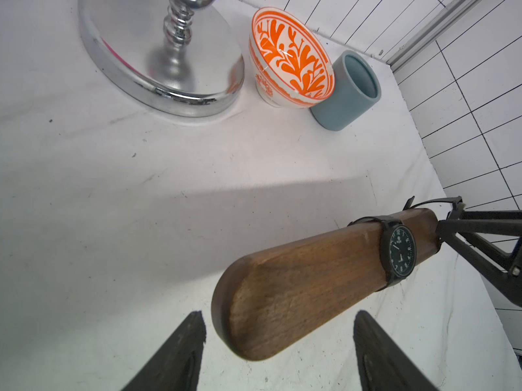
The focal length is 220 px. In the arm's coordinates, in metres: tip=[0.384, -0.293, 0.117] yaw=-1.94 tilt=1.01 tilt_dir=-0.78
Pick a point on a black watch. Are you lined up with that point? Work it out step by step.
Black watch: pixel (397, 250)
Where the gripper would land if lowered straight down: (257, 318)
Offset right in the image ~ 0.121 m
Offset up in the image ~ 0.042 m
Image right, in the arm's axes = (cos(yaw), sin(yaw)) = (cos(-1.94), sin(-1.94)) = (-0.361, -0.933)
Image up, in the arm's axes = (-sin(yaw), cos(yaw)) = (0.933, -0.361)
Move = offset right * image right + offset up * image up = 0.121 * (-0.361, -0.933) + 0.042 * (0.933, -0.361) = (-0.004, -0.128) m
Target = tip + move = (0.384, -0.293) + (-0.004, -0.128) = (0.380, -0.421) m
Length of the move = sqrt((-0.004)**2 + (-0.128)**2) = 0.128 m
Lined up (within 0.02 m)? 0.128 >= 0.02, so no
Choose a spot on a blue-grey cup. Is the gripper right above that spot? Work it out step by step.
Blue-grey cup: pixel (356, 94)
Where the gripper would land if lowered straight down: (257, 318)
Offset right in the image ~ 0.135 m
Offset up in the image ~ 0.227 m
Image right, in the arm's axes = (cos(yaw), sin(yaw)) = (cos(-1.94), sin(-1.94)) = (-0.361, -0.933)
Image up, in the arm's axes = (-sin(yaw), cos(yaw)) = (0.933, -0.361)
Move = offset right * image right + offset up * image up = 0.135 * (-0.361, -0.933) + 0.227 * (0.933, -0.361) = (0.163, -0.208) m
Target = tip + move = (0.384, -0.293) + (0.163, -0.208) = (0.547, -0.501) m
Length of the move = sqrt(0.163**2 + (-0.208)**2) = 0.264 m
Lined up (within 0.02 m)? 0.264 >= 0.02, so no
